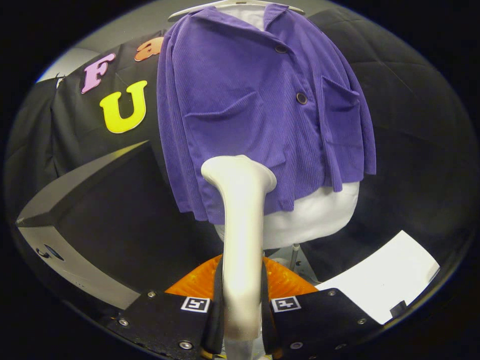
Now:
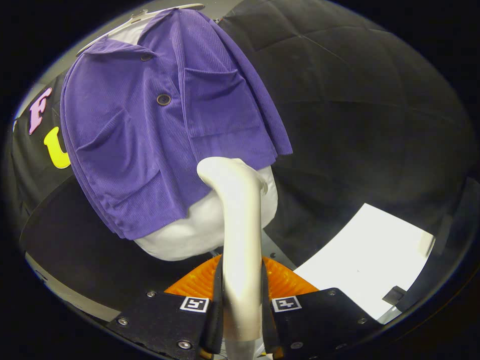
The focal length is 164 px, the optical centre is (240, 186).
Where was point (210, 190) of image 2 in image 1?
[314, 190]
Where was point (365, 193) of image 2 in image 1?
[404, 221]
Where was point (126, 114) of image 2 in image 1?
[258, 98]
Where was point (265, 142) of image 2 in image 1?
[362, 160]
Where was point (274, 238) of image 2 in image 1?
[304, 248]
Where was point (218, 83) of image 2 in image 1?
[347, 100]
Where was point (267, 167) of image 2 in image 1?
[357, 182]
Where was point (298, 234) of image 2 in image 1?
[329, 249]
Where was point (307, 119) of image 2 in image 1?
hidden
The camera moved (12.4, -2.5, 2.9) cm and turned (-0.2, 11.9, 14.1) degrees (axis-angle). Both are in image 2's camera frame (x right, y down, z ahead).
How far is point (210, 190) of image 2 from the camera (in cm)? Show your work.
Match in image 1: (314, 190)
Lens distortion: too large to triangulate
Depth by eye ≈ 26.7 cm
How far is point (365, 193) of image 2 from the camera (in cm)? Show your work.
Match in image 1: (404, 221)
Lens distortion: too large to triangulate
Depth by eye ≈ 53.2 cm
